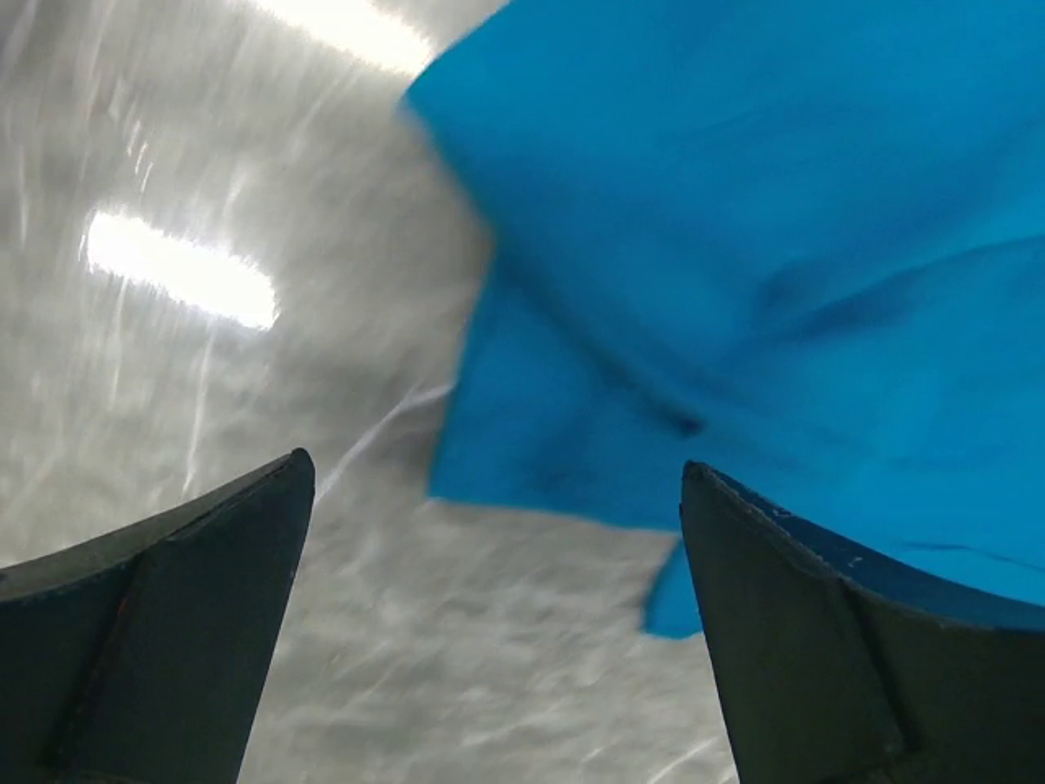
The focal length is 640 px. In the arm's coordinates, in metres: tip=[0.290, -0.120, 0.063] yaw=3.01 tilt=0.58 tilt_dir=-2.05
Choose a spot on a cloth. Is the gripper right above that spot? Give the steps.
Cloth: pixel (763, 213)
Going straight down, the gripper lands at: (466, 399)
Offset right in the image ≈ 0.089 m
Offset up in the image ≈ 0.055 m
Image right, in the arm's axes = (cos(yaw), sin(yaw)) = (cos(3.01), sin(3.01)) = (-0.991, 0.131)
Image up, in the arm's axes = (-sin(yaw), cos(yaw)) = (-0.131, -0.991)
Move = offset right · image right + offset up · image up = 0.089 · (-0.991, 0.131) + 0.055 · (-0.131, -0.991) = (-0.095, -0.043) m
New position = tip + move = (0.290, -0.120) + (-0.095, -0.043) = (0.195, -0.163) m
Distance to move = √((-0.095)² + (-0.043)²) = 0.104 m
Lined up (within 0.02 m)? 0.104 ≥ 0.02, so no
